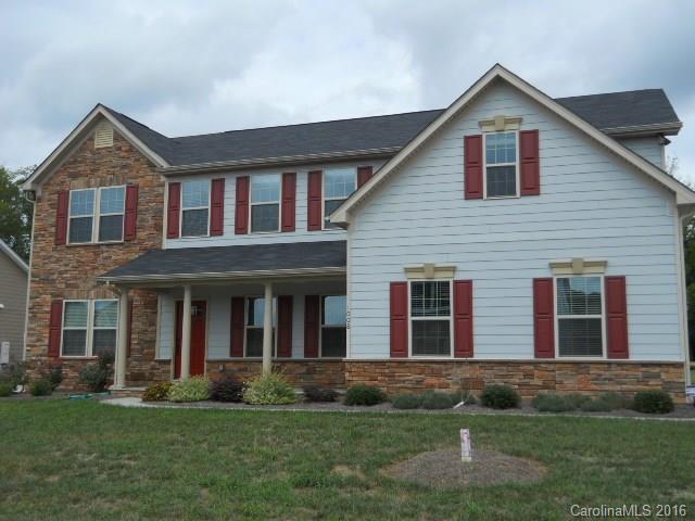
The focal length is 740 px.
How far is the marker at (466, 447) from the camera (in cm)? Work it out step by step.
Edge pixels: (465, 428), (466, 462)
Actual size across the line of sight ≈ 37.4 cm
Size in the image = √((466 − 465)² + (462 − 428)²) = 34 px
Depth = focal length × actual size / size in the image = 740 × 37.4 / 34 = 814.0 cm
